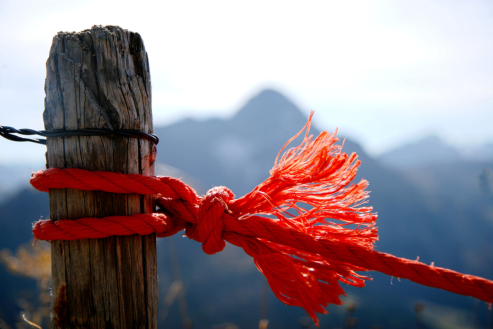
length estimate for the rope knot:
5 cm
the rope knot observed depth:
24 cm
